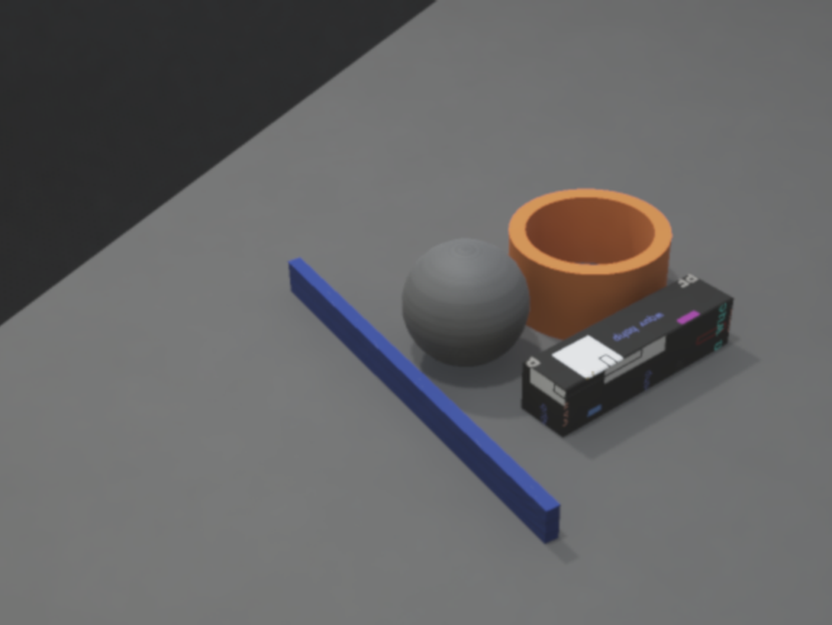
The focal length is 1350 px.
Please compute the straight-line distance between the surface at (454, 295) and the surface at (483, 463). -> 0.097 m
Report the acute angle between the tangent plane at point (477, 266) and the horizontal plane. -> 23 deg
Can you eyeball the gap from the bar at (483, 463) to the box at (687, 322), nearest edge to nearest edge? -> 0.043 m
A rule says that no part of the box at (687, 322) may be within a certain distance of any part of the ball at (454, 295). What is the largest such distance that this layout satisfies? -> 0.022 m
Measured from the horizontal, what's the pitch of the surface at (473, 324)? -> 75 deg
